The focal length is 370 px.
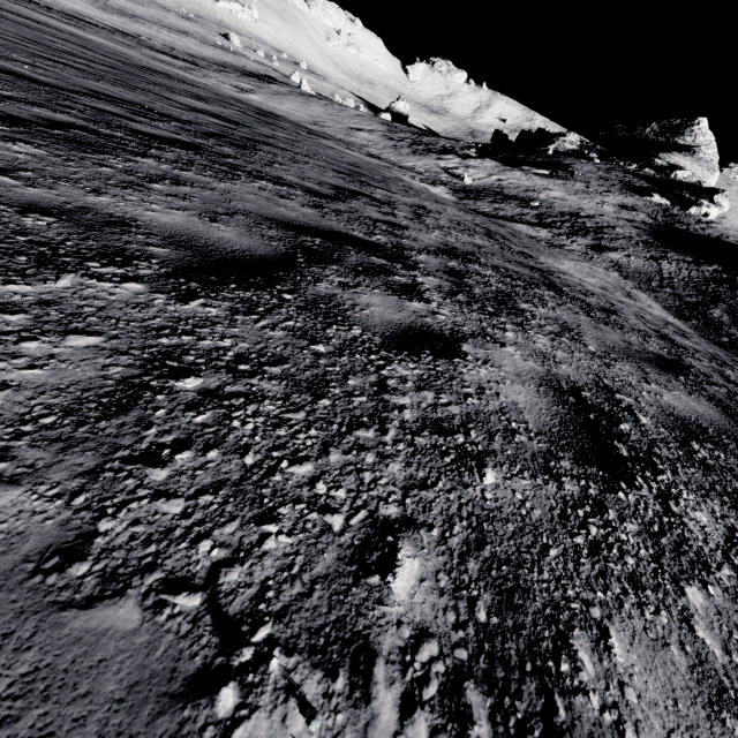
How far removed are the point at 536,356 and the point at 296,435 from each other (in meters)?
2.18

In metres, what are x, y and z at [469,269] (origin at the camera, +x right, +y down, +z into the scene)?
(1.33, -1.31, 4.86)

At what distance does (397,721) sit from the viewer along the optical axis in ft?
2.16

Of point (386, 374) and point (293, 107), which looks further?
point (293, 107)

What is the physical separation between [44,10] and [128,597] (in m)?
34.9

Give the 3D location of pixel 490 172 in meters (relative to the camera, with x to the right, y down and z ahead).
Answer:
(9.04, -14.61, 27.42)

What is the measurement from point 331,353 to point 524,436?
960mm

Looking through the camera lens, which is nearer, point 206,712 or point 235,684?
point 206,712

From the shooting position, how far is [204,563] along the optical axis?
765 millimetres

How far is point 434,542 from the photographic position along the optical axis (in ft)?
3.34

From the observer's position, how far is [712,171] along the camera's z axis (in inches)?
1802

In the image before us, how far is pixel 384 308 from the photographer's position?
96.1 inches

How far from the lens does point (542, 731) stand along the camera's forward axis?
73 centimetres

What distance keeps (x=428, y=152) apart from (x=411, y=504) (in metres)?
31.4

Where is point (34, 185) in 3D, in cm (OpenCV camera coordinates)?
(-188, -103, 208)

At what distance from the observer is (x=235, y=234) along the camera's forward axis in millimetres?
2613

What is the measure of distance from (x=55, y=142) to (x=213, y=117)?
821 centimetres

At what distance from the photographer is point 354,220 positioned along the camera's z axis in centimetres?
479

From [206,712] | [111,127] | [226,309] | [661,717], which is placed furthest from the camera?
[111,127]

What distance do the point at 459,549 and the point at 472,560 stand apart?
0.14ft

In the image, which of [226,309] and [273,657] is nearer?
[273,657]

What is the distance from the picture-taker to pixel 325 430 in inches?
48.9

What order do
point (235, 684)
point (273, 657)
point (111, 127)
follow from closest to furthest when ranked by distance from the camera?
point (235, 684)
point (273, 657)
point (111, 127)
